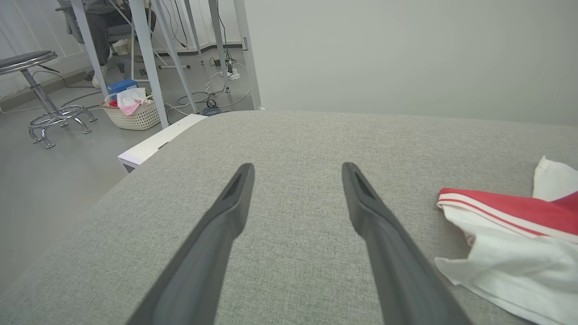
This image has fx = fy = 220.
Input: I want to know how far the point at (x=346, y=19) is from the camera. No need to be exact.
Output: 52 cm.
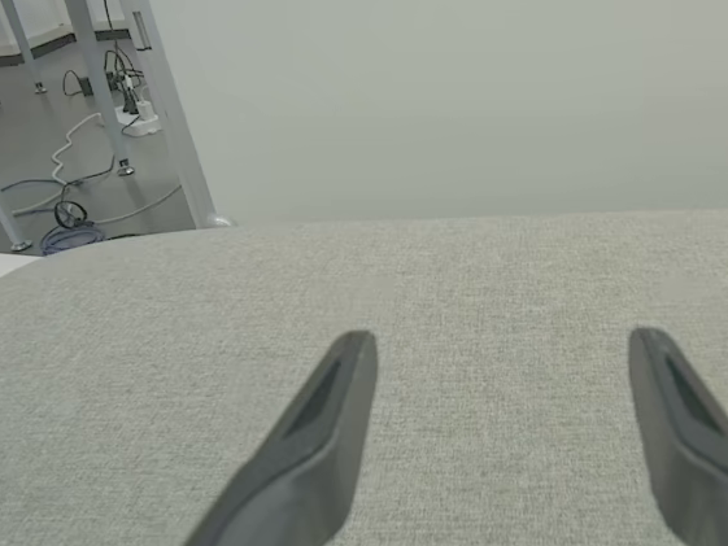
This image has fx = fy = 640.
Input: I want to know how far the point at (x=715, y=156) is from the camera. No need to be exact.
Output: 58 cm.
